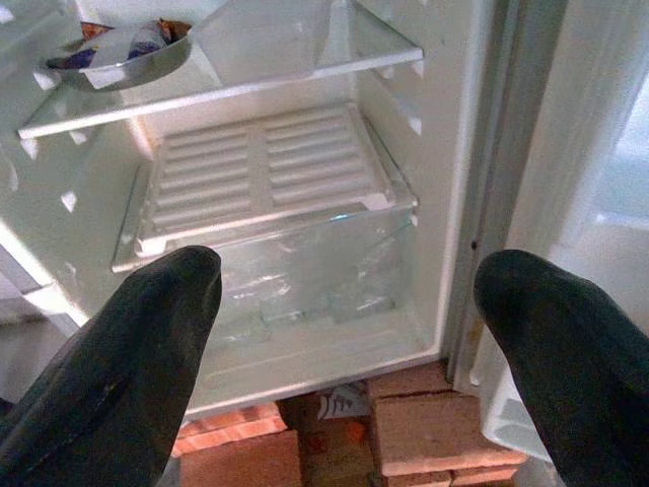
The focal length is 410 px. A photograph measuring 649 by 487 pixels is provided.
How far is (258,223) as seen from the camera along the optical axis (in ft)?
1.556

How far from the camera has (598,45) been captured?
0.194 metres

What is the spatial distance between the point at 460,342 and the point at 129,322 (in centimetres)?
49.6

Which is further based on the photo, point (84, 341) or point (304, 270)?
point (304, 270)

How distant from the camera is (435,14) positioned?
0.346 meters

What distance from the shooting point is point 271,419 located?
67.0 cm

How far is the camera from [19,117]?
0.361 m

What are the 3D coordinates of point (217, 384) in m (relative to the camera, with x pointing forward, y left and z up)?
(0.601, 0.160, -0.206)

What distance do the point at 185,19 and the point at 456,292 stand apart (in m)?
0.472

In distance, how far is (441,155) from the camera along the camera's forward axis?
0.407 metres

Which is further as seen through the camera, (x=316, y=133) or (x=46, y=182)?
(x=316, y=133)

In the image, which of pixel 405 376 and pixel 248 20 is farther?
pixel 405 376

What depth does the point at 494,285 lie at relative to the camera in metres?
0.092

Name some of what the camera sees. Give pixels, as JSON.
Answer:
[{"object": "clear crisper drawer", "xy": [304, 254]}]

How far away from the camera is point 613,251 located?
0.263 metres

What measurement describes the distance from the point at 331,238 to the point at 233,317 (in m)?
0.205

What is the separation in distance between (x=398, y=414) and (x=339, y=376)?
0.330ft

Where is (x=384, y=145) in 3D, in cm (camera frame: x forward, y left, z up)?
(55.5, -7.7, 13.0)
